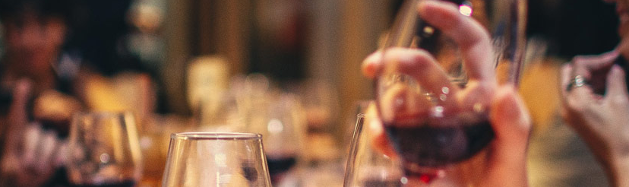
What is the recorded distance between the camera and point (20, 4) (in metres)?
2.74

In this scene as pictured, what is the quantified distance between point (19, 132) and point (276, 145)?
0.86 meters

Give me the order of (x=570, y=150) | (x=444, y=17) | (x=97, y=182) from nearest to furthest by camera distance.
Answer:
(x=444, y=17) < (x=97, y=182) < (x=570, y=150)

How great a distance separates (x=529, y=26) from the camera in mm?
2641

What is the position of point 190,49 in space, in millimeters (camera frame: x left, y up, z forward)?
(1235, 441, 6178)

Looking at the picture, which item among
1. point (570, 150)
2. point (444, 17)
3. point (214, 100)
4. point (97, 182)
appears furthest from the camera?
point (214, 100)

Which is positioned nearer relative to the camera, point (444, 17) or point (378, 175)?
point (444, 17)

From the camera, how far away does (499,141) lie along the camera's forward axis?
2.01 ft

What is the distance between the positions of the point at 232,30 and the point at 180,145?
556 centimetres

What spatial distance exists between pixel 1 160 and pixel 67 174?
1.25 m

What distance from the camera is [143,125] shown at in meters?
1.44

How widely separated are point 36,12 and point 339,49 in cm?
271

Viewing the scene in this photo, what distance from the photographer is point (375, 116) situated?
0.61 m

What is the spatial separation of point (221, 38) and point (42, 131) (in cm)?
477

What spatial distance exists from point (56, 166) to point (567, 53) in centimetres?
179

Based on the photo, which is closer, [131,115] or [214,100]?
[131,115]

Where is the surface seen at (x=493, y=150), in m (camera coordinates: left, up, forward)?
(-0.17, -0.06, 0.63)

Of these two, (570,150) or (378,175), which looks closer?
(378,175)

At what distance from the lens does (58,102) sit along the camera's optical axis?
1.72 meters

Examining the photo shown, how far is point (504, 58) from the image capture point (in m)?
0.53

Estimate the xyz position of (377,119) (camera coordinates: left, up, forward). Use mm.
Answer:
(-59, -25, 600)

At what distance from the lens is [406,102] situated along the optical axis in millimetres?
534

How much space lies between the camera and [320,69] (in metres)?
5.50
